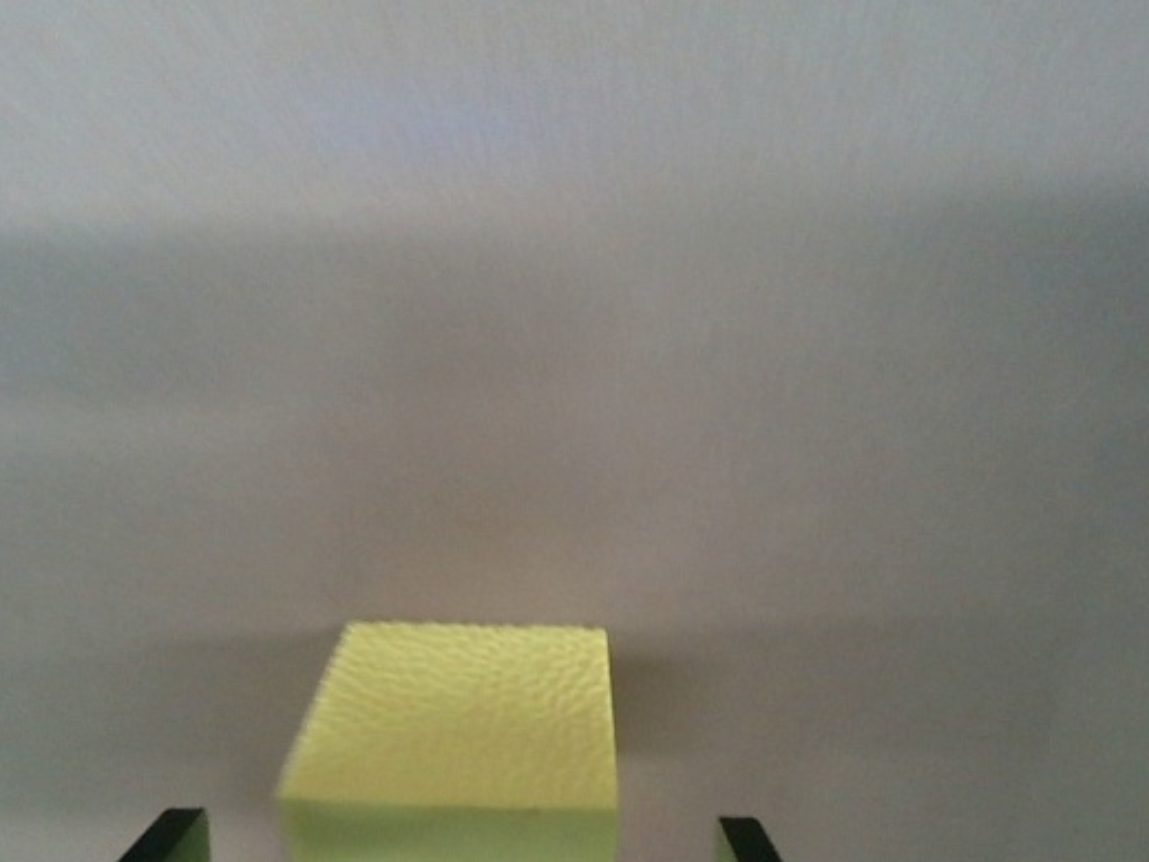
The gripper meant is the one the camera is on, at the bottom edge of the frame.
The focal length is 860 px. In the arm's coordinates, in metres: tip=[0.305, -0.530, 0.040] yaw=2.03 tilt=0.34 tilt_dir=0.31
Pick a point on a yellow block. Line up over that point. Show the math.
Yellow block: pixel (449, 845)
Going straight down, the gripper lands at: (463, 859)
Offset right in the image ~ 0.000 m
Offset up in the image ~ 0.020 m
Image right, in the arm's axes = (cos(yaw), sin(yaw)) = (cos(2.03), sin(2.03)) = (-0.443, 0.896)
Image up, in the arm's axes = (-sin(yaw), cos(yaw)) = (-0.896, -0.443)
Move = offset right * image right + offset up * image up = 0.000 * (-0.443, 0.896) + 0.020 * (-0.896, -0.443) = (-0.018, -0.009) m
Target = tip + move = (0.305, -0.530) + (-0.018, -0.009) = (0.287, -0.539) m
Distance to move = sqrt((-0.018)**2 + (-0.009)**2) = 0.02012 m
Lined up to begin with (within 0.02 m)? 0.02012 >= 0.02, so no
